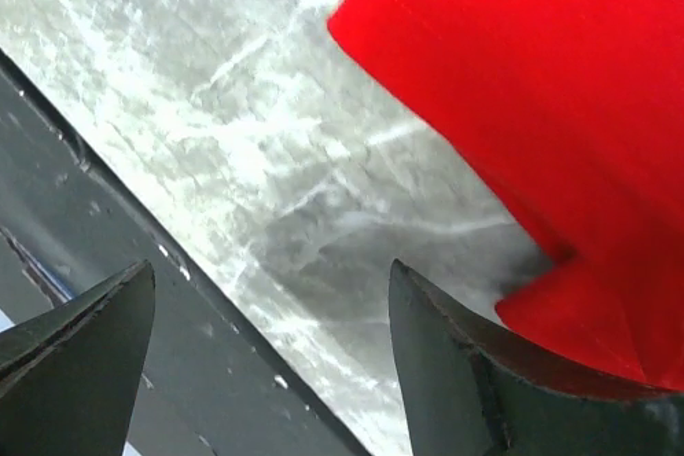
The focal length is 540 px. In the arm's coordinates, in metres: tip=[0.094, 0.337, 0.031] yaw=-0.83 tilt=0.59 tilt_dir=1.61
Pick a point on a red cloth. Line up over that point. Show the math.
Red cloth: pixel (539, 15)
Spot straight below the gripper: (298, 244)
Error right in the picture ≈ 0.054 m
Error up in the picture ≈ 0.070 m
Picture right, in the arm's axes = (cos(yaw), sin(yaw)) = (cos(-0.83), sin(-0.83)) = (0.675, -0.738)
Picture up, in the arm's axes = (-sin(yaw), cos(yaw)) = (0.738, 0.675)
Move = error right × picture right + error up × picture up = 0.054 × (0.675, -0.738) + 0.070 × (0.738, 0.675) = (0.088, 0.007) m
Goal = tip + move = (0.094, 0.337) + (0.088, 0.007) = (0.182, 0.344) m
Length of the move = √(0.088² + 0.007²) = 0.088 m
Lined up to begin with (within 0.02 m)? 0.088 ≥ 0.02, so no
